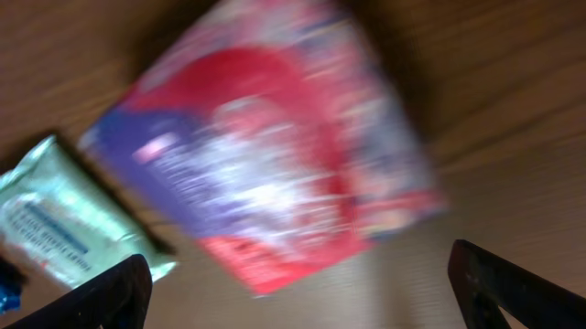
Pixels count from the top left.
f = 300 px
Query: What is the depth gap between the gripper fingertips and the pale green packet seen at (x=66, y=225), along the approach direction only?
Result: about 94 mm
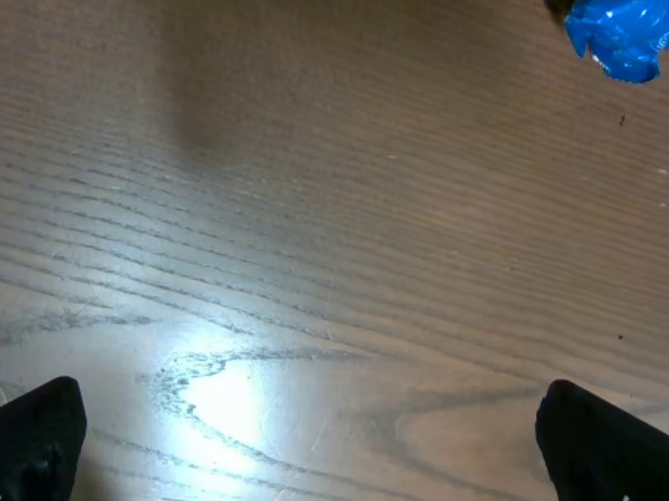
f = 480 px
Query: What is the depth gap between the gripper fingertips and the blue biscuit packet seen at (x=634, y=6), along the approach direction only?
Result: about 133 mm
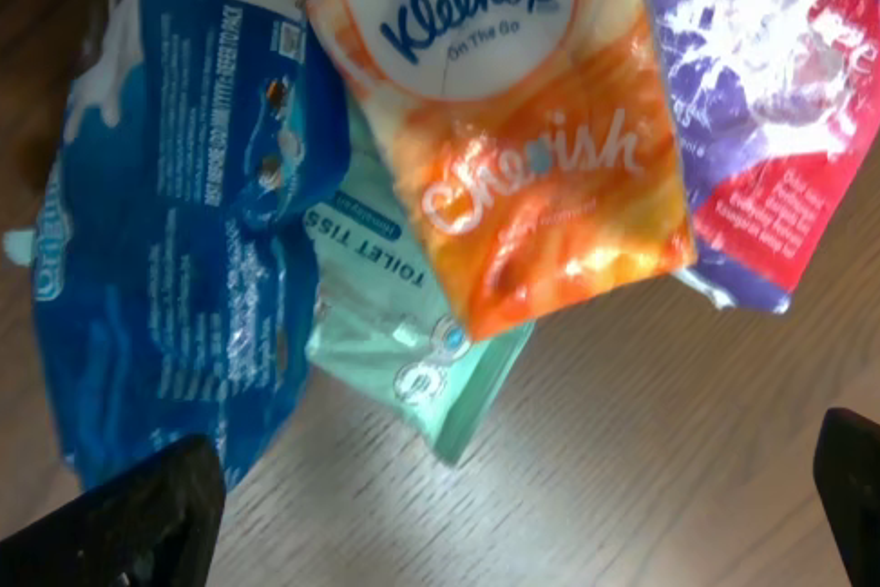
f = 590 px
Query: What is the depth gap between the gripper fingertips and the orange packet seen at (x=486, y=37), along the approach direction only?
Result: about 44 mm
